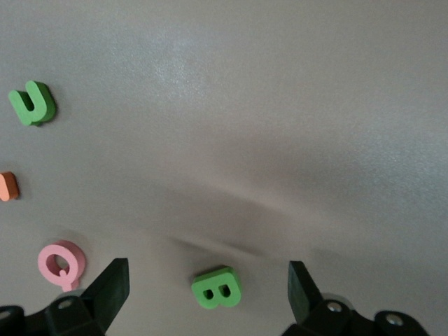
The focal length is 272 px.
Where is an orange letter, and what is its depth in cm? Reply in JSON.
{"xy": [7, 185], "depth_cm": 18.9}
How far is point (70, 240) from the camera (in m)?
0.199
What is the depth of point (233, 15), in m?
0.155
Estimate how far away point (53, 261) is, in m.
0.202
